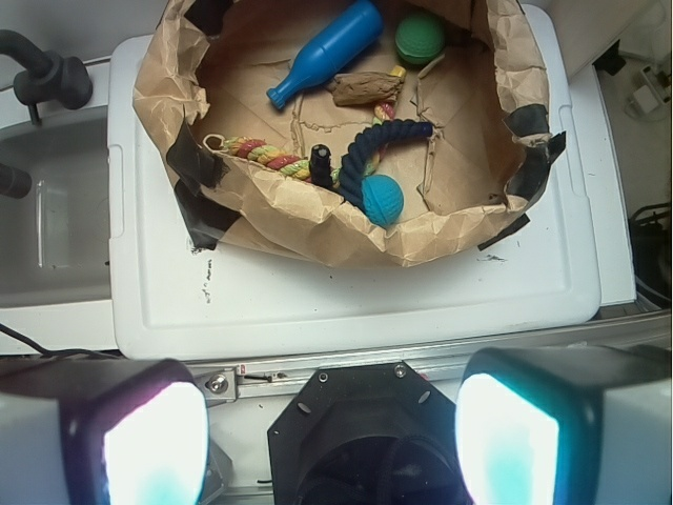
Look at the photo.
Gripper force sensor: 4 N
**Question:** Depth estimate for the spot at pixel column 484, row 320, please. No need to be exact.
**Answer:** 282 mm, roughly.

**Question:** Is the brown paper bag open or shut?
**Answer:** Open

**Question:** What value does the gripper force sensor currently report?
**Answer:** The gripper force sensor reports 4 N.

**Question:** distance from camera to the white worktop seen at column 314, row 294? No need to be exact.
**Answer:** Its depth is about 287 mm.

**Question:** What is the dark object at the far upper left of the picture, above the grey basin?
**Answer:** It is a black tap.

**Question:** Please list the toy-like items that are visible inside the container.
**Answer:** Blue bottle, green ball, blue ball with a dark curved handle, multicoloured rope

